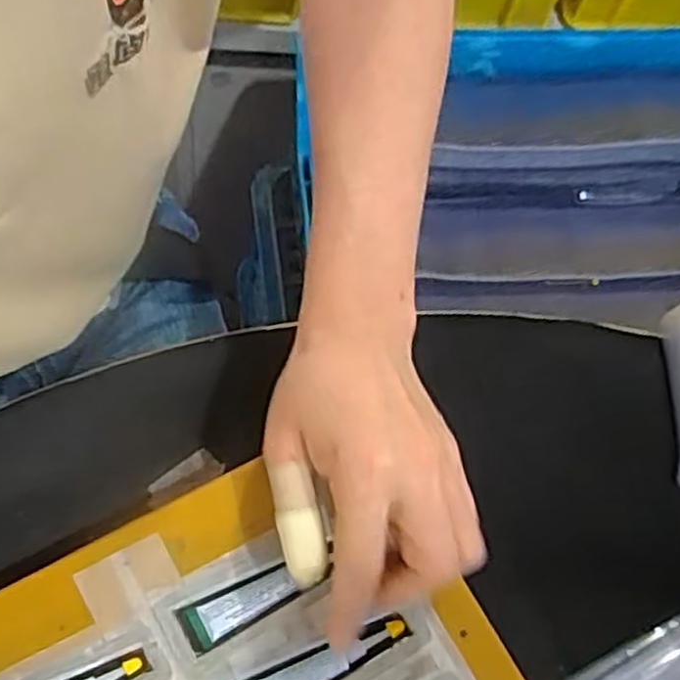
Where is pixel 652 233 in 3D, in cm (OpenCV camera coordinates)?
(28.6, -8.8, 78.8)

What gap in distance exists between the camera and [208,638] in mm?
317

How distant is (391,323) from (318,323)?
0.101 feet

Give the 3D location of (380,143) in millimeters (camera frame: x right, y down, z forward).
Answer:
(14, -79, 350)

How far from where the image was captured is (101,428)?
39.6 cm

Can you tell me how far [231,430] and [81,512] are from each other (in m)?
0.09

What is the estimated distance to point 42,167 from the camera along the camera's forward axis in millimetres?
256

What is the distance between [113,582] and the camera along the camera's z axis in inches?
12.45

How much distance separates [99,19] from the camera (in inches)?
9.23

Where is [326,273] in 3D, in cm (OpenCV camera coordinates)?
(-0.8, -2.5, 33.6)

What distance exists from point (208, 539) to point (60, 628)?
79 millimetres

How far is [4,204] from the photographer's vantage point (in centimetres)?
25.3

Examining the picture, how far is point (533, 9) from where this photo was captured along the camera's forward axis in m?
0.80

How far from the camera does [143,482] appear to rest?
380mm

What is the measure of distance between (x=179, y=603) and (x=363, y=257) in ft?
0.56

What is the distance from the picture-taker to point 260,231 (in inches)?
31.43
